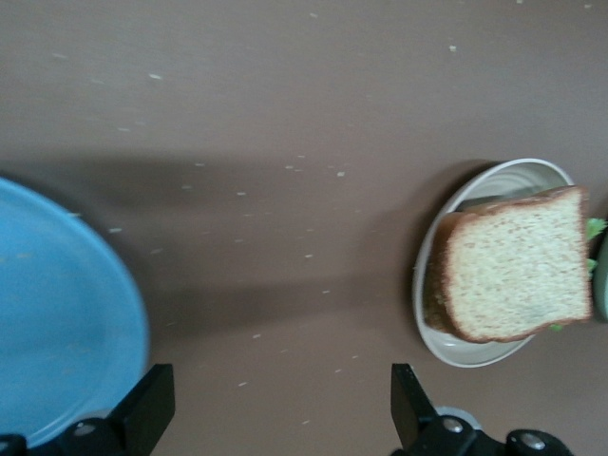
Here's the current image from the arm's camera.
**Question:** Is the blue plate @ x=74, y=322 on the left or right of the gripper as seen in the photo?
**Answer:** Left

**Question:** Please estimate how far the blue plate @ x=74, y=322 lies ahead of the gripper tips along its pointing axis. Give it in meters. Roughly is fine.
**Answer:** 0.05 m

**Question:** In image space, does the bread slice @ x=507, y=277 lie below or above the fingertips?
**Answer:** Above

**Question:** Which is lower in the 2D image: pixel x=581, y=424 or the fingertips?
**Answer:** Pixel x=581, y=424

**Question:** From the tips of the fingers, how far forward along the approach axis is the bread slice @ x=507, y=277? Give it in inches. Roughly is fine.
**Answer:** 5 in

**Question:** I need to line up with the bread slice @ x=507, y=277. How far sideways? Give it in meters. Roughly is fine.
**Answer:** 0.16 m to the right

